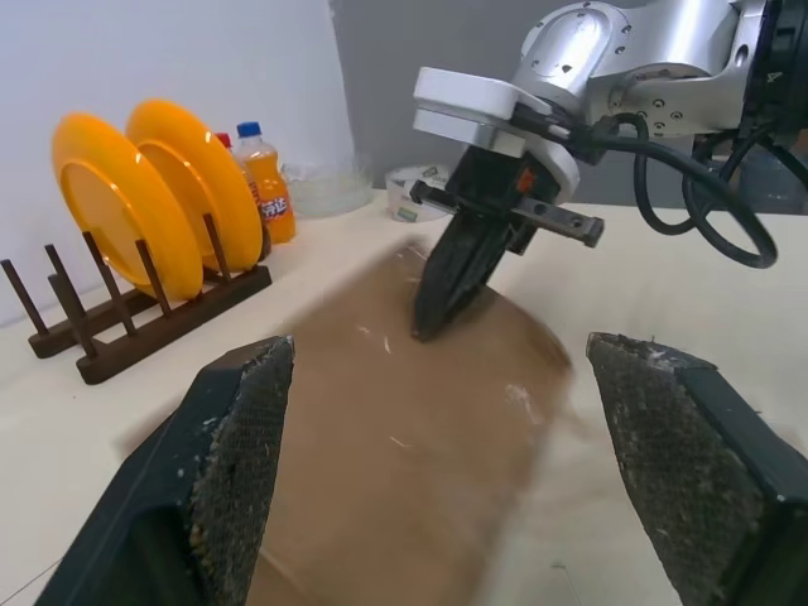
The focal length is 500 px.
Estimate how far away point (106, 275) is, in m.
0.490
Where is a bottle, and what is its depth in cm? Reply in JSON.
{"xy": [256, 154], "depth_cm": 62.1}
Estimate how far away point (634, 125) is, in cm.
26.2
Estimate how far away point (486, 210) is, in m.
0.242
